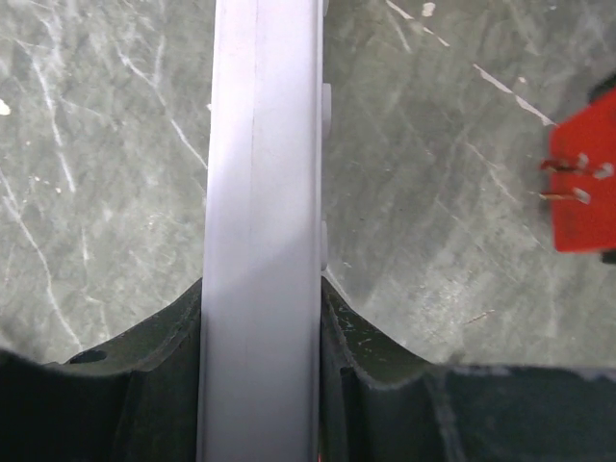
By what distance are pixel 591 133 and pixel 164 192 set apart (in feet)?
0.705

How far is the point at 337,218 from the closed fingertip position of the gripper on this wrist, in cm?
9.9

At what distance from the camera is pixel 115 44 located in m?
0.237

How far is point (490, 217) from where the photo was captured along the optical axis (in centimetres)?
23.1

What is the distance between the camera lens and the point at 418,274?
9.39 inches

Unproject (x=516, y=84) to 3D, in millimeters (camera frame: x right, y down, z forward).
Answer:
(108, -76, 221)

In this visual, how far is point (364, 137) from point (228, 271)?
151 mm

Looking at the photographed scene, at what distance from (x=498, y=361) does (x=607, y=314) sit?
6.2 centimetres

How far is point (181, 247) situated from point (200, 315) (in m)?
0.155

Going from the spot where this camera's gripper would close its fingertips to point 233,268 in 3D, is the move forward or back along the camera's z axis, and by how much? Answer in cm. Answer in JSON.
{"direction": "back", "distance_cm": 4.5}

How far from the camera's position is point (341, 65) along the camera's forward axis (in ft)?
0.747

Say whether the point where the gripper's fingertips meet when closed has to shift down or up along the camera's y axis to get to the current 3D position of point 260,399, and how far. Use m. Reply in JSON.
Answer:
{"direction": "down", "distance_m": 0.024}

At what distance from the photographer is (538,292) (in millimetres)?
234

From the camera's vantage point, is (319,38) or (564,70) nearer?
(319,38)

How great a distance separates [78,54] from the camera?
240mm

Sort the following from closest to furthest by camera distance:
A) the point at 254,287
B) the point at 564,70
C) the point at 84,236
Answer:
1. the point at 254,287
2. the point at 564,70
3. the point at 84,236

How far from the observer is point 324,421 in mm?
100

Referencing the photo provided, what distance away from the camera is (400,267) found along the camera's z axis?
0.239 m

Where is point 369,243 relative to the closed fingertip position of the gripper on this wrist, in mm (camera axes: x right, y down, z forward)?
(49, -12, 90)

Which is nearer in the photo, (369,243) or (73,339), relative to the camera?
(369,243)

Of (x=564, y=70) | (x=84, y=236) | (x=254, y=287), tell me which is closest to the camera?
(x=254, y=287)

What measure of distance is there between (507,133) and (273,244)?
0.572ft

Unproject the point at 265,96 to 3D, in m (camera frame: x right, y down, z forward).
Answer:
(-0.012, -0.036, 0.110)

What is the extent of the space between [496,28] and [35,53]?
0.264m

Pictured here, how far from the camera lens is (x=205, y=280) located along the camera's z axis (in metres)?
0.104

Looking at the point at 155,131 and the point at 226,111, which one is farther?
the point at 155,131

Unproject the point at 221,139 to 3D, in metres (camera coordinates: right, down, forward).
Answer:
(-0.023, -0.024, 0.108)
